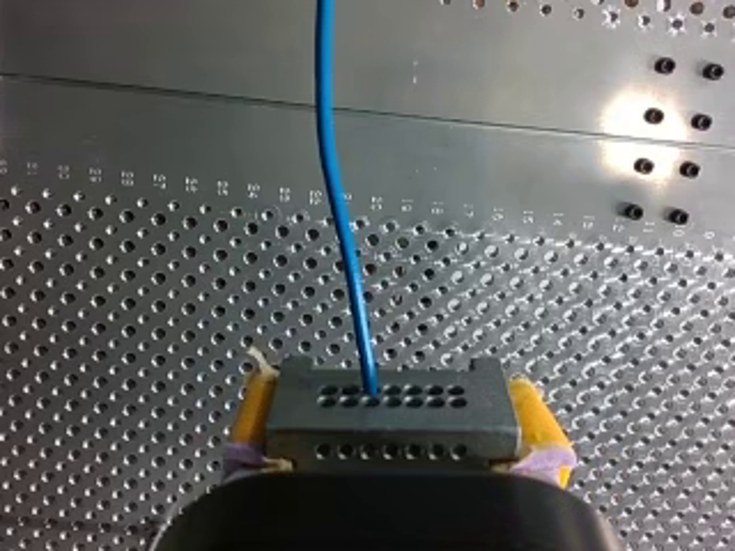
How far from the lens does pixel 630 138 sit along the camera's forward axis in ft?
1.433

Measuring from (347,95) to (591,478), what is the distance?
0.325 m

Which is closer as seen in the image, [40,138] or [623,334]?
[40,138]

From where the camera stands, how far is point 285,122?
1.432ft

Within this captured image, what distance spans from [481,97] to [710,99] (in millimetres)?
142

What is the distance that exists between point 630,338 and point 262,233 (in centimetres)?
26.1

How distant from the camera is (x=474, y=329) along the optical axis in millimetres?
473

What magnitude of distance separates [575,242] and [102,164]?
309 millimetres

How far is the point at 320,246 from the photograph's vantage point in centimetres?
45.8

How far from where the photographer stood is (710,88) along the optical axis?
42.6cm

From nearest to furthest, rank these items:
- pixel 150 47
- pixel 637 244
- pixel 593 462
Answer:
pixel 150 47
pixel 637 244
pixel 593 462

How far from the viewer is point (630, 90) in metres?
0.427

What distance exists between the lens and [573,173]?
17.40 inches

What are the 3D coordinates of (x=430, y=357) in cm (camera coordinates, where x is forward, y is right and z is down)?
(48.0, 4.4, 5.7)

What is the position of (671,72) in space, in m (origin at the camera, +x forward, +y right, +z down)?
(0.420, 0.184, -0.123)

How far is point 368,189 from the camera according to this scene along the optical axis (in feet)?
1.467

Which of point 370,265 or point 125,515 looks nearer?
point 370,265

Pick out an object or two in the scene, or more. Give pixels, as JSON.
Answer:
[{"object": "grey connector", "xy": [393, 412]}]
